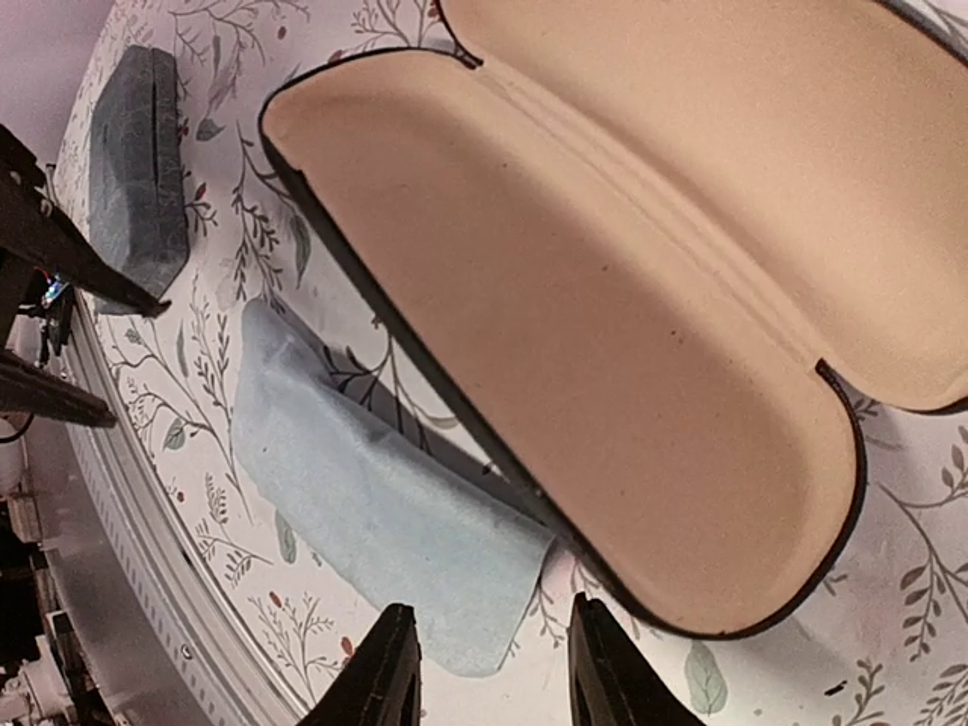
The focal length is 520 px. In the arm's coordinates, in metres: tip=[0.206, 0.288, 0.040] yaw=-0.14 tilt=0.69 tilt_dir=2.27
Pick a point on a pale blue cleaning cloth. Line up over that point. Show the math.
Pale blue cleaning cloth: at (409, 533)
Where the gripper would land: (566, 563)
Error right in the image ≈ -0.052 m
Error up in the image ≈ 0.001 m
Image right, in the arm's axes = (cos(yaw), sin(yaw)) = (cos(-0.14), sin(-0.14)) = (0.990, -0.140)
Image up, in the arm's axes = (-sin(yaw), cos(yaw)) = (0.140, 0.990)
Move = error right * image right + error up * image up = -0.052 * (0.990, -0.140) + 0.001 * (0.140, 0.990) = (-0.051, 0.008) m
Goal = tip + move = (0.206, 0.288) + (-0.051, 0.008) = (0.155, 0.296) m
Length of the move = sqrt((-0.051)^2 + 0.008^2) = 0.052 m
Already lined up (within 0.02 m)? 0.052 >= 0.02, so no
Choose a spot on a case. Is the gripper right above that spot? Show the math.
Case: at (626, 220)
Where the gripper would land: (566, 563)
Error right in the image ≈ 0.019 m
Error up in the image ≈ 0.083 m
Image right, in the arm's axes = (cos(yaw), sin(yaw)) = (cos(-0.14), sin(-0.14)) = (0.990, -0.140)
Image up, in the arm's axes = (-sin(yaw), cos(yaw)) = (0.140, 0.990)
Move = error right * image right + error up * image up = 0.019 * (0.990, -0.140) + 0.083 * (0.140, 0.990) = (0.030, 0.080) m
Goal = tip + move = (0.206, 0.288) + (0.030, 0.080) = (0.236, 0.368) m
Length of the move = sqrt(0.030^2 + 0.080^2) = 0.085 m
Lined up (within 0.02 m)? 0.085 >= 0.02, so no
